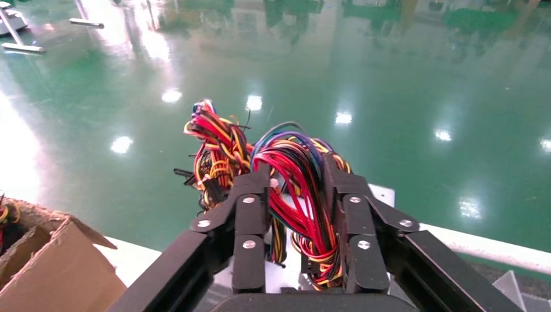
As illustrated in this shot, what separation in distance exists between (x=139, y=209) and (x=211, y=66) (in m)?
1.426

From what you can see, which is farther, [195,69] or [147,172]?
[195,69]

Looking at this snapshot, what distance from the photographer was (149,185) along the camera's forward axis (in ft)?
4.982

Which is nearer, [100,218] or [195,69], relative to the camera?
[100,218]

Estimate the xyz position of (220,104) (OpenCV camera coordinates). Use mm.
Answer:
(-393, -369, 2031)

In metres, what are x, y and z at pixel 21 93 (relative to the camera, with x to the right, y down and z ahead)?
(-1.916, -0.476, 2.145)

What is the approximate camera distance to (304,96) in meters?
2.059

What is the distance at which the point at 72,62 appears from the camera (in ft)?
8.197

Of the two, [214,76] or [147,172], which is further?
[214,76]

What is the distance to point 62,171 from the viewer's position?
157.8 centimetres

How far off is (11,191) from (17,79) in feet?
4.441

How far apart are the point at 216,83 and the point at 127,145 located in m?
0.822

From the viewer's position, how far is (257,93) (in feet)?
6.897

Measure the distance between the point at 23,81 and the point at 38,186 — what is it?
1.323 m

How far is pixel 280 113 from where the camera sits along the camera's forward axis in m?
1.928

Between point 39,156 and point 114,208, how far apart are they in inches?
26.98

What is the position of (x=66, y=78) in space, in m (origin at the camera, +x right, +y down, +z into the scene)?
(-1.696, -0.627, 2.301)

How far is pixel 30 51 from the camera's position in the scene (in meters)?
2.655

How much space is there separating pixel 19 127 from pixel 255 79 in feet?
5.295

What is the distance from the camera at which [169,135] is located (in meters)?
1.789

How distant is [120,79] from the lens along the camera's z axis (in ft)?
7.438
